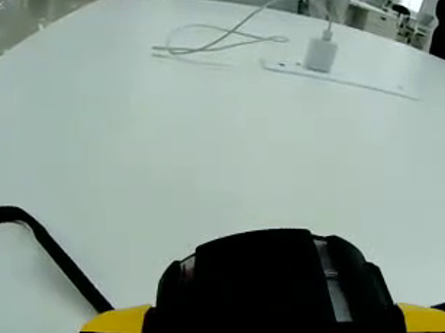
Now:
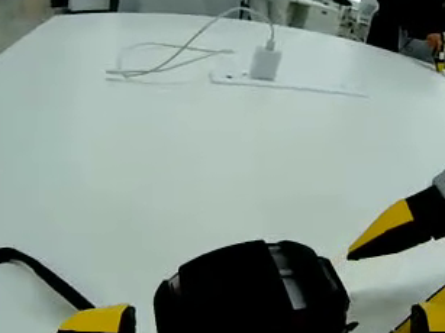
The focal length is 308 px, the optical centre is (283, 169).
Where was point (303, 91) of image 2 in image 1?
[358, 88]
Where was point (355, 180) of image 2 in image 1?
[408, 183]
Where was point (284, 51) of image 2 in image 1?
[341, 45]
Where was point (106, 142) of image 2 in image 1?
[144, 114]
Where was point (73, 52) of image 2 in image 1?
[122, 28]
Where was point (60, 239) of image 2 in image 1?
[75, 206]
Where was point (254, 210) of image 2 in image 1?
[295, 201]
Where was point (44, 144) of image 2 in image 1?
[77, 109]
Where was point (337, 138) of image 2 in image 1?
[391, 137]
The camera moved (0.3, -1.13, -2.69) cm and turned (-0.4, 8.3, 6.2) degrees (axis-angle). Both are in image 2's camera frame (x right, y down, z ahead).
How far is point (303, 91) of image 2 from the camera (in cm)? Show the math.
Same point in image 1: (358, 88)
Lens distortion: small
Corrected for the turn = (358, 88) rotated by (0.4, -8.3, -6.2) degrees = (303, 82)
Shift in y = 82 - 91 = -9 px, too small to triangulate
Estimated depth: about 51.9 cm
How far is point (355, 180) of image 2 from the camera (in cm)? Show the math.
Same point in image 1: (408, 183)
Lens distortion: too large to triangulate
Estimated depth: about 33.3 cm
